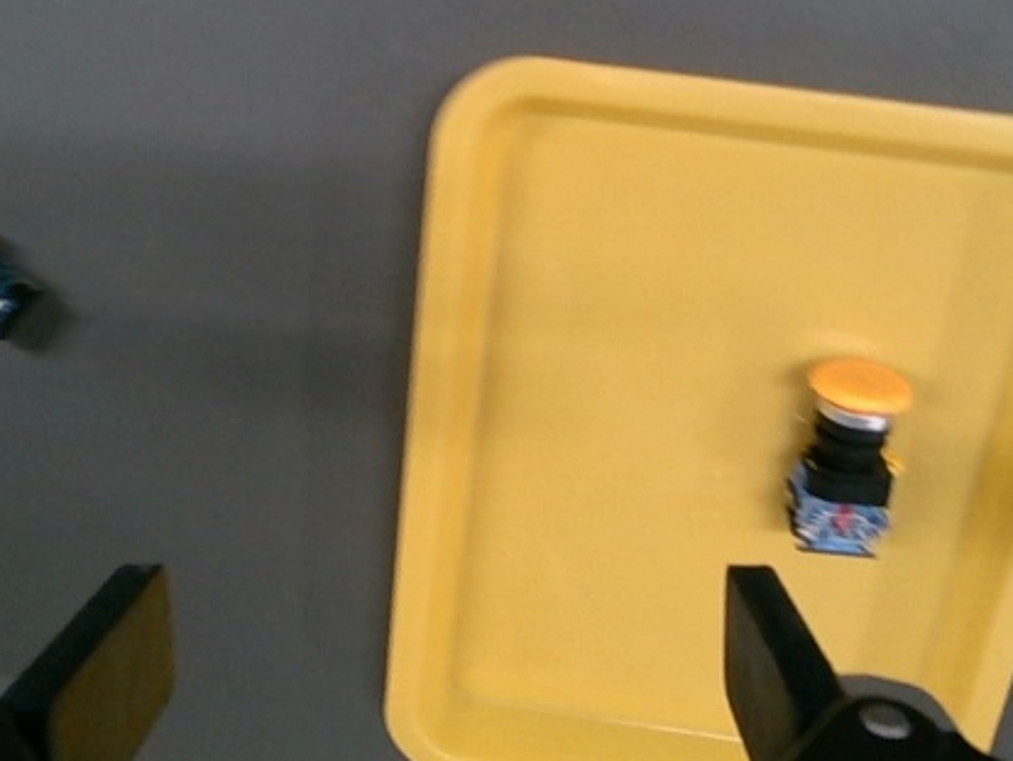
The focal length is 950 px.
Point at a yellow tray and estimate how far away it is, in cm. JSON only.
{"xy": [656, 243], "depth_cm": 38.8}
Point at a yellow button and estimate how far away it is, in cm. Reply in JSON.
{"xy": [857, 385], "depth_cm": 37.5}
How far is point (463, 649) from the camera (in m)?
0.452
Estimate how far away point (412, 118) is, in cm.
38.8
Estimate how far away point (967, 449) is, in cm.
39.9
